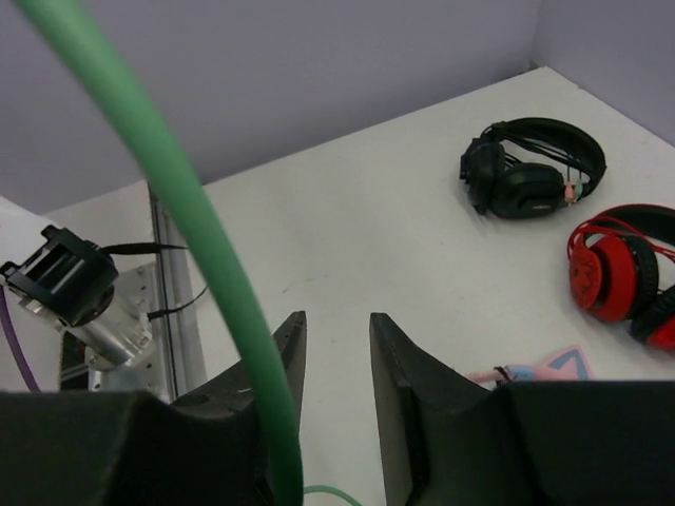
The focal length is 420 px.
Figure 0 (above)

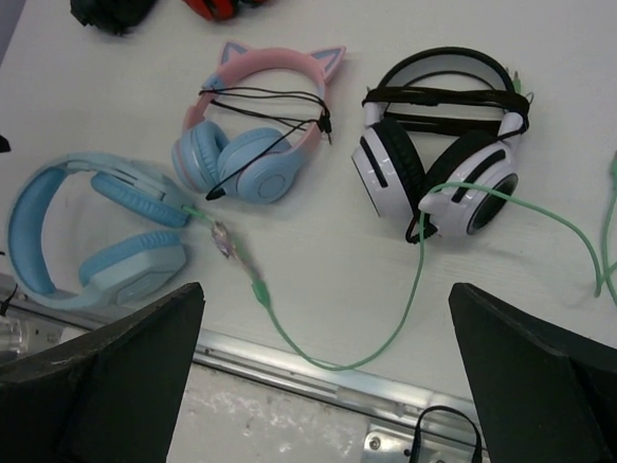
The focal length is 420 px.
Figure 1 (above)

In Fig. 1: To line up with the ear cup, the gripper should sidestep left.
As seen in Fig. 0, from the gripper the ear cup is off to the right.
